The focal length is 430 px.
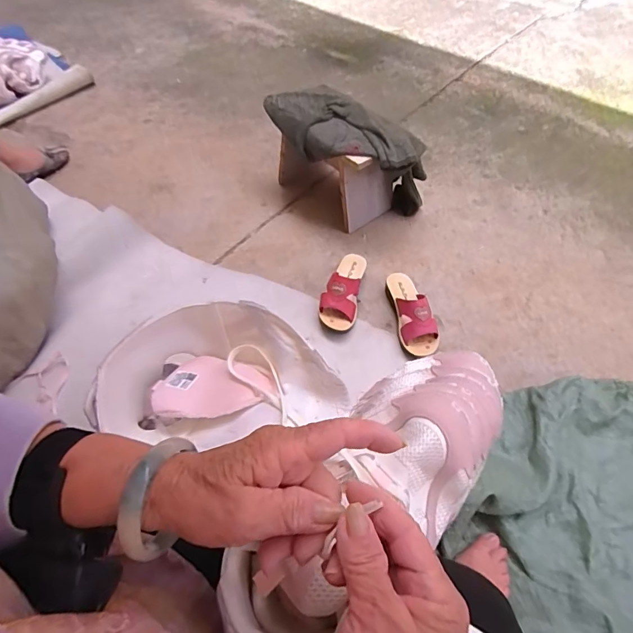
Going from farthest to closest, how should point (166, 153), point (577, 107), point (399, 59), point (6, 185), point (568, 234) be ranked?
point (399, 59)
point (577, 107)
point (166, 153)
point (568, 234)
point (6, 185)

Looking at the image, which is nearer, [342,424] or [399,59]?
[342,424]

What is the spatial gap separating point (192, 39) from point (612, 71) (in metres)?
1.785

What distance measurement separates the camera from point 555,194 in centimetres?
129.7

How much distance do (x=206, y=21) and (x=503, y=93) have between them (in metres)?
1.371

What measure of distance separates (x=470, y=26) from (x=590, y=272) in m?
1.517

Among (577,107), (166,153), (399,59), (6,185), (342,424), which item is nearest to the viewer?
(342,424)

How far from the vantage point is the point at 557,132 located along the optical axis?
4.904 feet

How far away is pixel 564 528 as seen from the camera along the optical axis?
75.5cm

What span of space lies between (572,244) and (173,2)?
7.104ft

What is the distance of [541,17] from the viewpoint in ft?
6.744

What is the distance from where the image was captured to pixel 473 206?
125.6 cm

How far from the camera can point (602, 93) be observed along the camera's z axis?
1.670m

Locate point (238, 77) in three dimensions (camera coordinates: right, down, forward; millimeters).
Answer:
(-303, -925, 1669)

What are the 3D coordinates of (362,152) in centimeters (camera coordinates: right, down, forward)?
(10.6, -37.6, 99.0)

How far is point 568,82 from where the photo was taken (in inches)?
66.68

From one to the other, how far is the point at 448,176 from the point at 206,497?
1313mm

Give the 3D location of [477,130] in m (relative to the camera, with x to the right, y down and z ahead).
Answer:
(0.557, -0.643, 1.494)

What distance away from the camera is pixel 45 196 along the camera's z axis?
1217mm

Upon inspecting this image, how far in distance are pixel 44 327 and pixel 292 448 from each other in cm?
89.7

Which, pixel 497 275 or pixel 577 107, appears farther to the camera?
pixel 577 107

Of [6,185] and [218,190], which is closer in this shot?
[6,185]

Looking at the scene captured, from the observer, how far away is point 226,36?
75.09 inches
